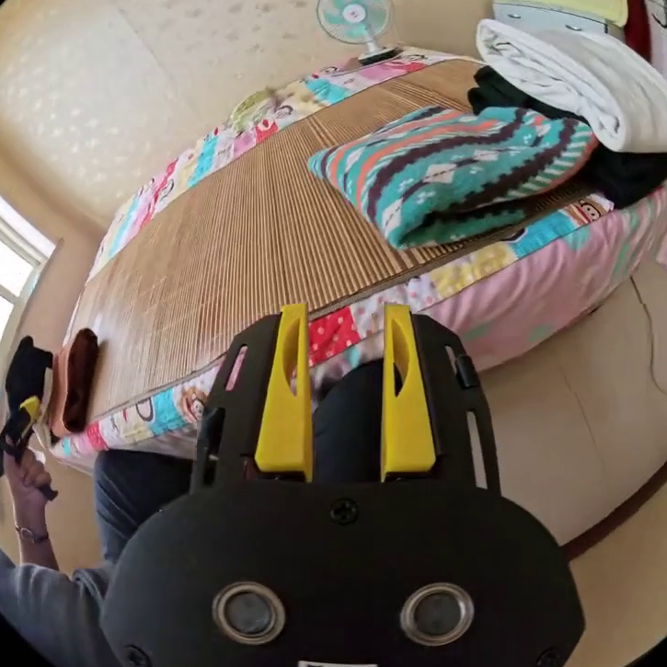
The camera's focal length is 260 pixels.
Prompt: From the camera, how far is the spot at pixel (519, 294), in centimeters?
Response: 26.5 centimeters

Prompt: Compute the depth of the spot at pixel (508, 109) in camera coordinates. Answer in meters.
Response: 0.254 meters

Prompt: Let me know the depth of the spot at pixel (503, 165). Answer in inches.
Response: 8.3 inches

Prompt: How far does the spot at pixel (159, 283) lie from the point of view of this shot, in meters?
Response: 0.551 meters

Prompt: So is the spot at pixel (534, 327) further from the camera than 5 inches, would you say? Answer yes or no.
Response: yes

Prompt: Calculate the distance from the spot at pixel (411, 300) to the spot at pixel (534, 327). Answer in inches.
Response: 9.5 inches

